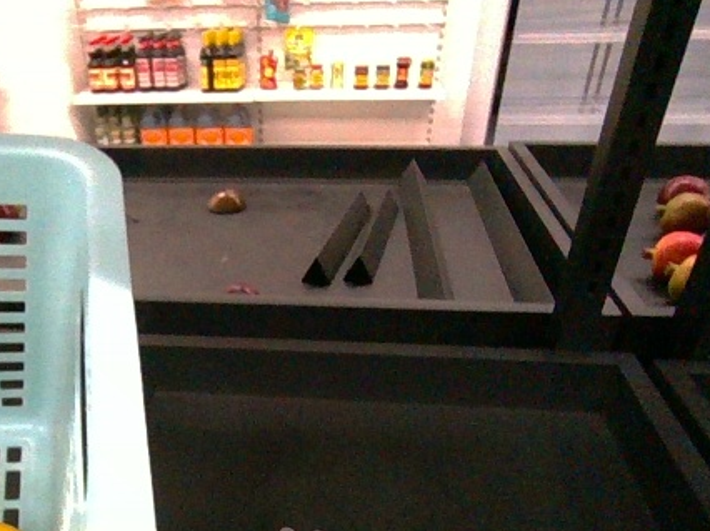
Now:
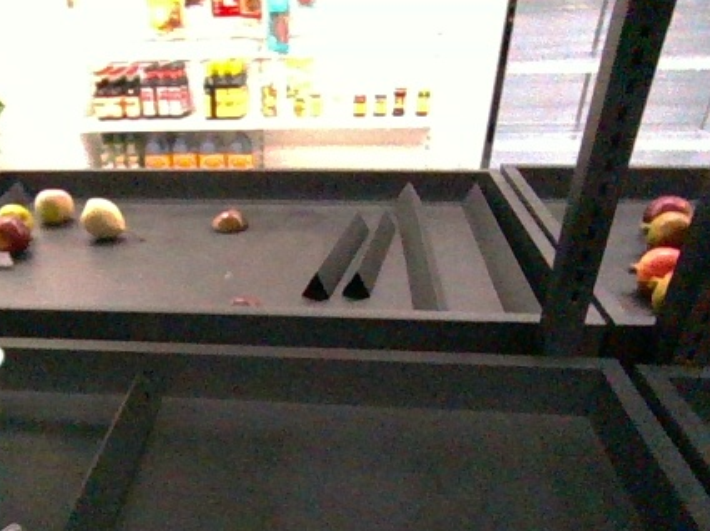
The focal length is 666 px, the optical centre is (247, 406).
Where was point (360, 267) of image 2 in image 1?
[363, 251]
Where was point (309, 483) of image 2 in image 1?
[307, 486]
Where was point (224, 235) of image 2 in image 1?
[220, 216]
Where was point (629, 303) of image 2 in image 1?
[644, 291]
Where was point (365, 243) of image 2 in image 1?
[368, 225]
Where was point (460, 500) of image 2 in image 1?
[467, 505]
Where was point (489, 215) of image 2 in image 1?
[496, 196]
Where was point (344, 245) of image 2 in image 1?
[346, 227]
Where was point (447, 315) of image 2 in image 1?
[454, 304]
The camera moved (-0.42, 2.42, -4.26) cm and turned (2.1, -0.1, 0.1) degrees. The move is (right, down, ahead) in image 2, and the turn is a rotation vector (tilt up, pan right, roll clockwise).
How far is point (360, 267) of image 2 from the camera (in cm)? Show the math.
Match in image 1: (363, 251)
Lens distortion: small
With the camera's turn undone = (363, 251) rotated by (-2.1, 0.1, -0.1) degrees = (363, 276)
Disparity in y = 276 - 267 = 9 px, too small to triangulate
Estimated depth ≈ 115.0 cm
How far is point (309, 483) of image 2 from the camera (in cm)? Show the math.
Match in image 1: (307, 486)
Lens distortion: small
With the camera's turn undone = (307, 486) rotated by (-2.1, 0.1, -0.1) degrees = (309, 511)
Disparity in y = 511 - 483 = 28 px
Pixels from centre = 511 - 406 = 105 px
Depth = (focal length · move down - pixels from centre · move ahead) / disparity = (666 · 2.42 - 105 · (-4.26)) / 28 = (1611.72 - (-447.3)) / 28 = 2059.02 / 28 = 73.5 cm
